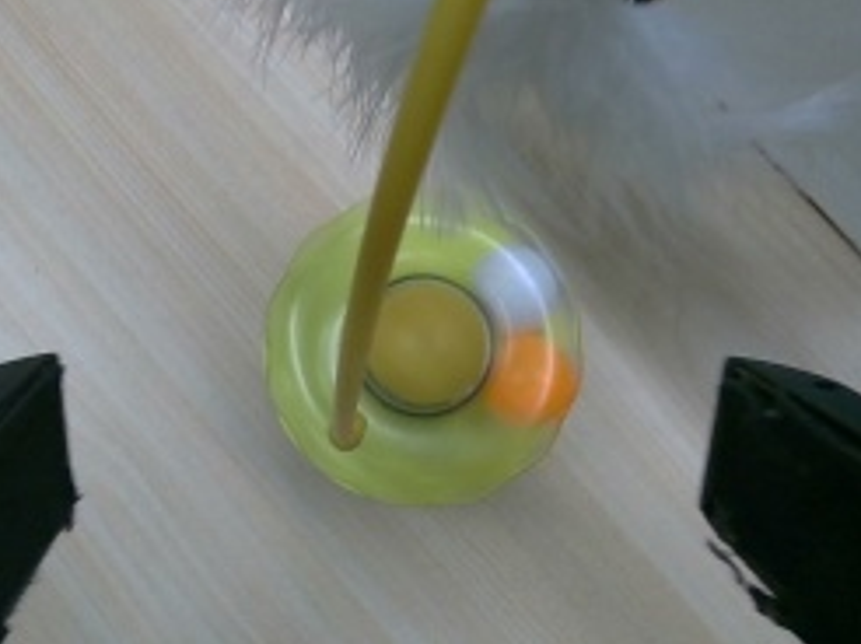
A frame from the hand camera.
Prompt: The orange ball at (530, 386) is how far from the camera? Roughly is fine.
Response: Roughly 20 centimetres from the viewpoint.

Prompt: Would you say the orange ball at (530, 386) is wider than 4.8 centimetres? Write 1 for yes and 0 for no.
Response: 0

